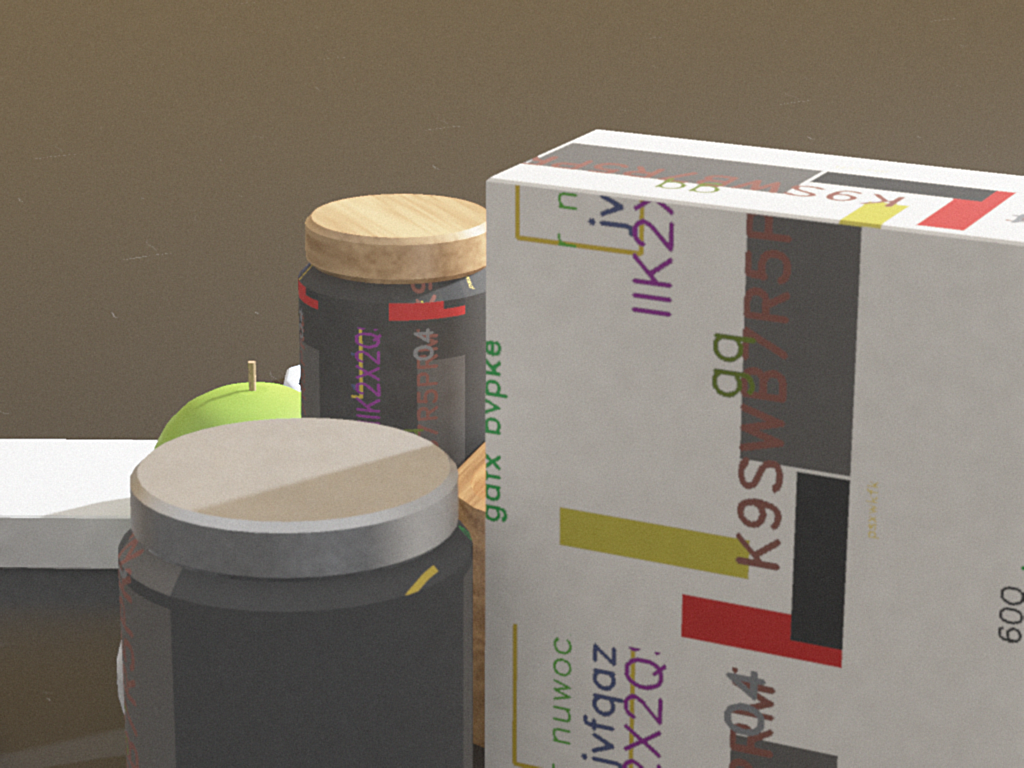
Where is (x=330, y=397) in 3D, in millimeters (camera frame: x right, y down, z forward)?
(-58, 4, 855)

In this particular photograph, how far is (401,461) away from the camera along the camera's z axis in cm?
65.9

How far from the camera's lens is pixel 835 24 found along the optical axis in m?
2.002

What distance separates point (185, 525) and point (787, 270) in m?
0.150

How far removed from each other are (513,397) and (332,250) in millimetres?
211

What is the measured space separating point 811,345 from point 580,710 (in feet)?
0.379

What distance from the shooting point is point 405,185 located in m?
1.507

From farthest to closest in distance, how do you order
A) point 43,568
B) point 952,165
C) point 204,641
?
1. point 952,165
2. point 43,568
3. point 204,641

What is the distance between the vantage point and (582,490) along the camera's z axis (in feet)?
2.109

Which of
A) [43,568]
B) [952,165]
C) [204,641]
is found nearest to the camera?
[204,641]

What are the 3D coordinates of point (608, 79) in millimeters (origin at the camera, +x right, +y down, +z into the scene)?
(64, -203, 1799)

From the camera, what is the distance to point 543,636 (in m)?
0.659

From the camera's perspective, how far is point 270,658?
0.623 metres

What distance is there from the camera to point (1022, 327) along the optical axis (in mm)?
582

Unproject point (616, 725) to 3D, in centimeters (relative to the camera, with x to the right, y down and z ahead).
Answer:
(2.5, 8.3, 65.6)

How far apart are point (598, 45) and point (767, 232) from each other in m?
1.330

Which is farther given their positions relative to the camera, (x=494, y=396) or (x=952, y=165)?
(x=952, y=165)

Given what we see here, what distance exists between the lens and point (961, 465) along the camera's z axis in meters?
0.597

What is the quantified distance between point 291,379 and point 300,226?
28.7cm

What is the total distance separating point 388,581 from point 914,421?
128mm

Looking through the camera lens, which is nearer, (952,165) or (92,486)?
(92,486)

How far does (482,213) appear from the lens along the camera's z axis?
0.865m

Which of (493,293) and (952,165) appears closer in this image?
(493,293)
